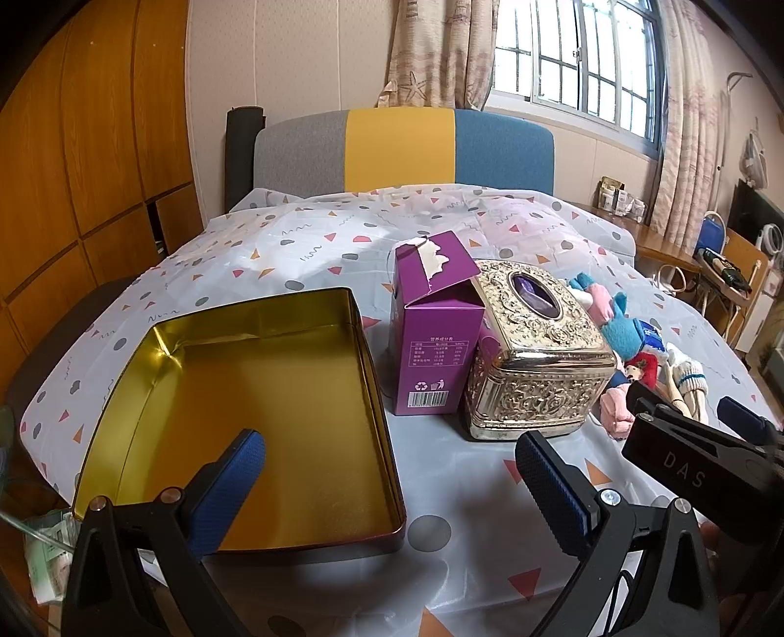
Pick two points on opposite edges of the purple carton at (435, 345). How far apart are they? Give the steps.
Physical size ~ 16.8 cm
Edge pixels: (431, 413), (442, 232)
Size in the image = sqrt((442 - 431)**2 + (413 - 232)**2) = 181 px
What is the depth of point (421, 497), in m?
0.215
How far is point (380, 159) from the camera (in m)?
0.912
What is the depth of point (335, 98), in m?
0.965
